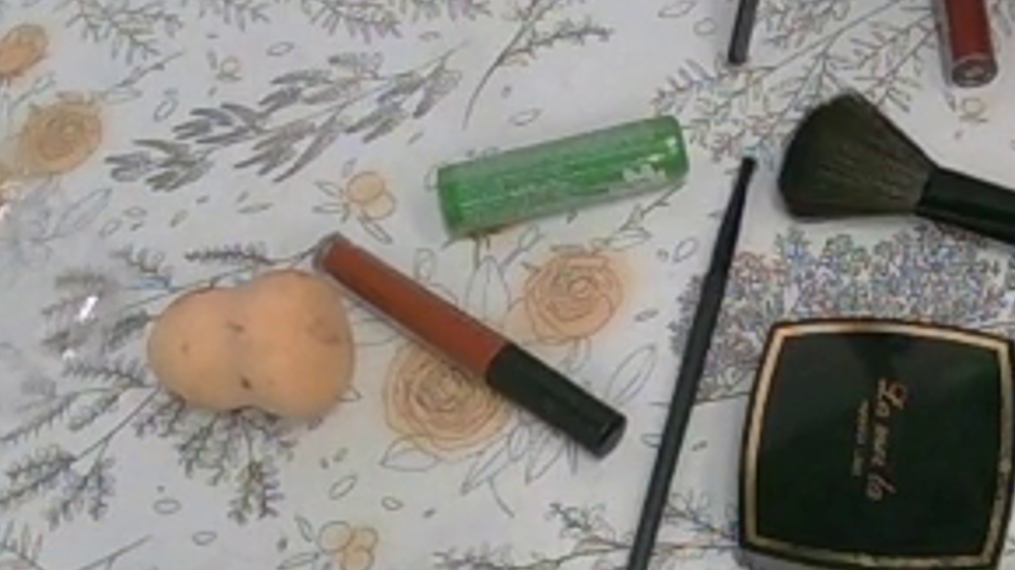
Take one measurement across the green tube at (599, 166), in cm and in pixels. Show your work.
Physical size ≈ 6.8 cm
Edges: (443, 203), (685, 146)
Size in pixels = sqrt((685 - 443)^2 + (203 - 146)^2) = 249 px
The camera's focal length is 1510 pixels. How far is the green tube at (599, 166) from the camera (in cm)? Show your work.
Distance from the camera = focal length * physical size / size in pixels = 1510 * 6.8 / 249 = 41.2 cm
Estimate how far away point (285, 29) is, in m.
0.462
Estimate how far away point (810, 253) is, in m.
0.408
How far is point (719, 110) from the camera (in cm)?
42.9
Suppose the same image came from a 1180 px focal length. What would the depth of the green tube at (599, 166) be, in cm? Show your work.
Distance from the camera = focal length * physical size / size in pixels = 1180 * 6.8 / 249 = 32.2 cm
